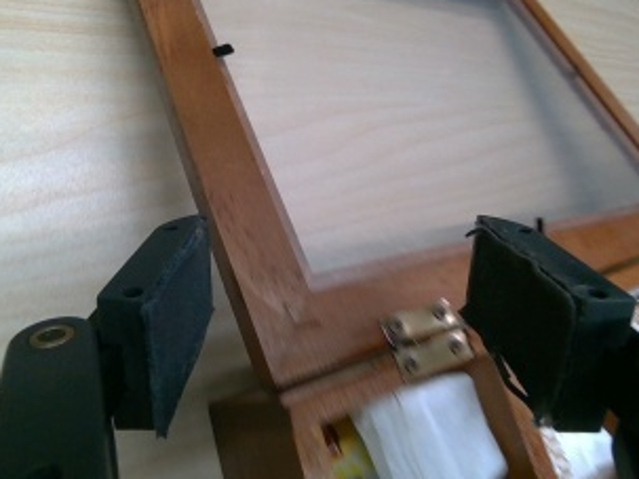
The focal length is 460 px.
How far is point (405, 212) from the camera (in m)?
0.20
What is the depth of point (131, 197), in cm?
14.2
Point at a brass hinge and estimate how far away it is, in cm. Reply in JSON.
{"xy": [427, 336], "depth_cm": 11.6}
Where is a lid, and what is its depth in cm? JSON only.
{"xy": [403, 112], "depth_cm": 21.9}
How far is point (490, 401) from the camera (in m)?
0.12
